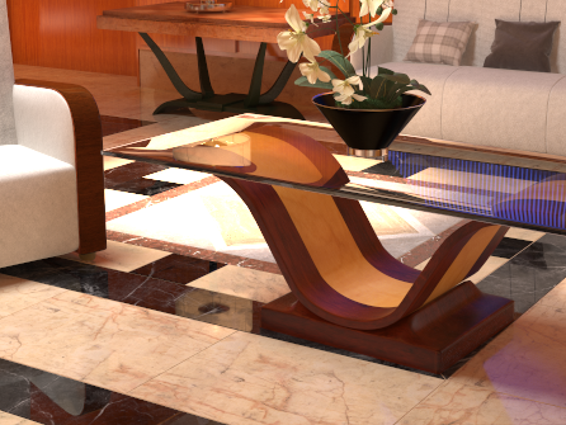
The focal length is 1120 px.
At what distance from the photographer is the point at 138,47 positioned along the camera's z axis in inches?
288

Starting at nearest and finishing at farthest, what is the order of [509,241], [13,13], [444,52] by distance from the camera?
[509,241]
[444,52]
[13,13]

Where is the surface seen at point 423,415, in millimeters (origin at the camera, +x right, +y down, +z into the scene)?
(340, 490, 2758)

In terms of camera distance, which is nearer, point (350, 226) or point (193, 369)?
point (193, 369)

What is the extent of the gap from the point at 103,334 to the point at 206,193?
1.58m

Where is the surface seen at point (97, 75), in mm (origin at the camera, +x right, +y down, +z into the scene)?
(-1307, -965, 7897)

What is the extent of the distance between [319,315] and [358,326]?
0.13 m

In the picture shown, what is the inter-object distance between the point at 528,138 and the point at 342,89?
2.49 metres

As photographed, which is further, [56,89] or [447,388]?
[56,89]

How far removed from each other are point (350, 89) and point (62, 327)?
1.13 meters

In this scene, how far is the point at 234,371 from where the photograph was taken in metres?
3.02

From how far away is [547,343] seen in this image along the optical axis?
10.4 feet

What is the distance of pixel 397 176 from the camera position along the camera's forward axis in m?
3.02

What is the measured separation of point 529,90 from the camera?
5150 mm

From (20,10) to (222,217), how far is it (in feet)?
14.7

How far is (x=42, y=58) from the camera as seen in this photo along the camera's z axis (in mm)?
8284

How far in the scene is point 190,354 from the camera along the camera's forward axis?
3128 mm

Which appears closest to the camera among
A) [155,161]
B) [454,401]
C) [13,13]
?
[454,401]

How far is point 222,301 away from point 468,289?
2.51 ft

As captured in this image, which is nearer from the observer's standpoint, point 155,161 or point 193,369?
point 193,369

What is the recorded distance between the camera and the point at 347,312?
316 centimetres

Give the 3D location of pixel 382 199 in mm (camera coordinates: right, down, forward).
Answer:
(249, -32, 2809)

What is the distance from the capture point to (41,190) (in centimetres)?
370
